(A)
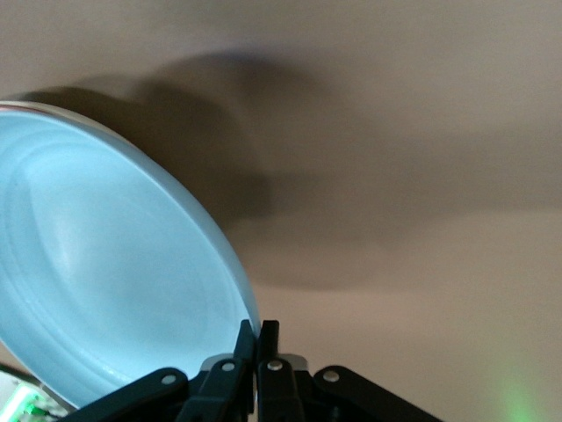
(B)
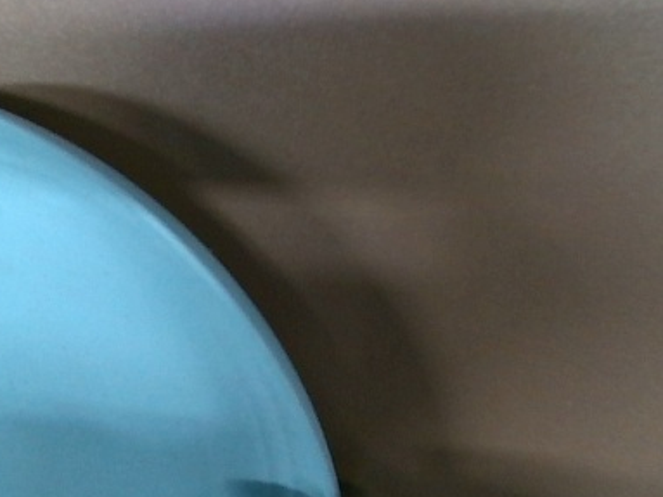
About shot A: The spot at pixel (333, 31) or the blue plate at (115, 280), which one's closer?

the spot at pixel (333, 31)

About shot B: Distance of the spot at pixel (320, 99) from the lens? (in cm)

approximately 12.9 centimeters

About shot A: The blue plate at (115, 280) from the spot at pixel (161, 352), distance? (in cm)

approximately 5.6 centimeters

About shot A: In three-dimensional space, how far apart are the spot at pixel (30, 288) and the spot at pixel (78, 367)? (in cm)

approximately 6.3 centimeters

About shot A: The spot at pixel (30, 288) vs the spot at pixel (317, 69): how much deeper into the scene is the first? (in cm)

approximately 4.1 centimeters

